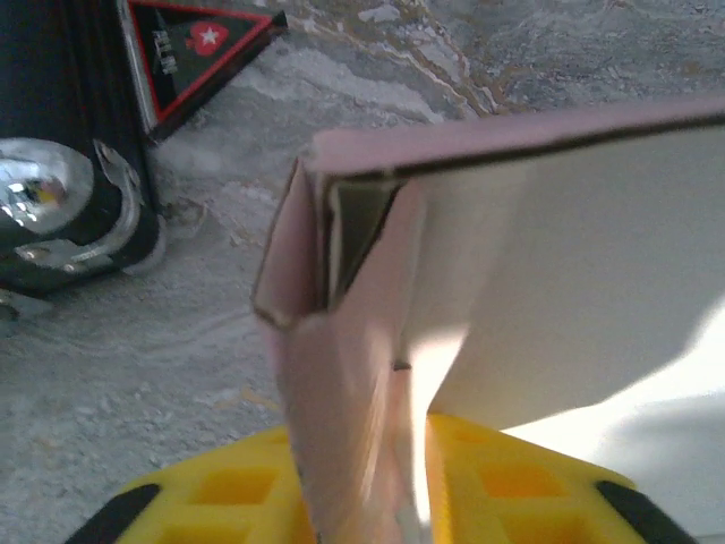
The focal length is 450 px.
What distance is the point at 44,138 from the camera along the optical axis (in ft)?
0.323

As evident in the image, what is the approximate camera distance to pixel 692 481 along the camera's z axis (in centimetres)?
12.7

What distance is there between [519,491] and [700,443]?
0.090 metres

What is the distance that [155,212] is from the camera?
142mm

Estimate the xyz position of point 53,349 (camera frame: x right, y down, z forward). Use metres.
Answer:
(-0.107, 0.026, 0.149)

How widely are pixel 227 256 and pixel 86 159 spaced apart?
5.8cm

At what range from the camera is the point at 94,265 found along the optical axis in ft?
0.418

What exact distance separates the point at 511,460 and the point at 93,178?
11.1 centimetres

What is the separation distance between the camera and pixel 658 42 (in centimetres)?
17.3

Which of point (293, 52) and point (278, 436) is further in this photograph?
point (293, 52)

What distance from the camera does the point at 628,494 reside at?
0.197ft

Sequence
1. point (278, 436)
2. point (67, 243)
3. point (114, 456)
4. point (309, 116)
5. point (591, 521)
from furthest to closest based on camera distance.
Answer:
point (309, 116) > point (114, 456) > point (67, 243) > point (278, 436) > point (591, 521)

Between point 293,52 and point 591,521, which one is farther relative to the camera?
point 293,52

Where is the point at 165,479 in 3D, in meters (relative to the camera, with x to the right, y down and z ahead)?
(-0.030, 0.031, 0.065)

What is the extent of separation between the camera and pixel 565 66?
0.171 m

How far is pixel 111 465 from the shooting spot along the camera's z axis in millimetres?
140

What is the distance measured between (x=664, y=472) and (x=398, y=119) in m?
0.143

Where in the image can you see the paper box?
(566, 249)
